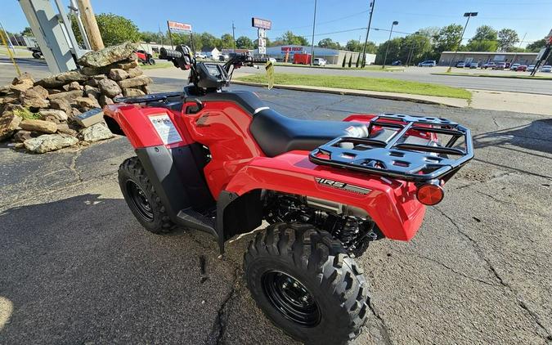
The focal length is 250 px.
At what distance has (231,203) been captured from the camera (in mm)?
1710

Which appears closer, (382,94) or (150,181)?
(150,181)

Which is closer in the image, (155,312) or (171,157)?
(155,312)

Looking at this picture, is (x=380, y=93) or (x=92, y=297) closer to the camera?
(x=92, y=297)

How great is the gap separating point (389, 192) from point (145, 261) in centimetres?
210

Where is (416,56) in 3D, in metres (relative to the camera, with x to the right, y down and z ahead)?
(44.16, -36.59, 79.00)

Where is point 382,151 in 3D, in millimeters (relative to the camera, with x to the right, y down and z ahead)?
(522, -102, 1236)

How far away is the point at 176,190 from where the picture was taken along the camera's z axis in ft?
7.00

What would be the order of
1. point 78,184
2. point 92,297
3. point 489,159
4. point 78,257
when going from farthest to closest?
1. point 489,159
2. point 78,184
3. point 78,257
4. point 92,297

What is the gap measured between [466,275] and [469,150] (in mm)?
1397

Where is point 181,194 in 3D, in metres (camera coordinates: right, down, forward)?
(-0.81, 0.19, 2.16)

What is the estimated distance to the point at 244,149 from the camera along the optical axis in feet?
6.00

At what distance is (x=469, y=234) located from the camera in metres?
2.60

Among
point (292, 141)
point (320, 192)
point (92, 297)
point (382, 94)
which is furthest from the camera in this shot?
point (382, 94)

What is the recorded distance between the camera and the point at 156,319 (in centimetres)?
171

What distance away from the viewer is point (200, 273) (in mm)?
2094

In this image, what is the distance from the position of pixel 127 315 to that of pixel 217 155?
1.28m

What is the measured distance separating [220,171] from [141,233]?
4.01ft

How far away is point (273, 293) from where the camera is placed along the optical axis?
5.50 feet

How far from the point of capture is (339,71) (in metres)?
29.2

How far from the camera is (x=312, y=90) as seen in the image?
1160 cm

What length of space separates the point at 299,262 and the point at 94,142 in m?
5.56

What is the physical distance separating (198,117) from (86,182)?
2580 mm
